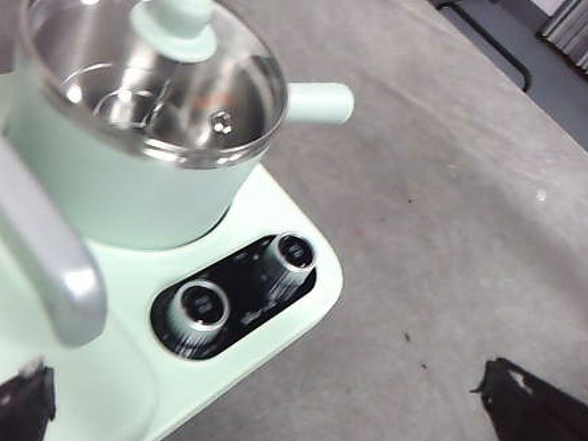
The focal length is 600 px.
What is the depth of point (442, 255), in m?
0.587
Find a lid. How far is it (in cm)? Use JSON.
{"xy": [155, 68], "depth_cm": 34.4}
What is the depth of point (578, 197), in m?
0.763
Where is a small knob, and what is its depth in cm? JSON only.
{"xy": [288, 255], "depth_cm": 40.2}
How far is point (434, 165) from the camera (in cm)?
67.2
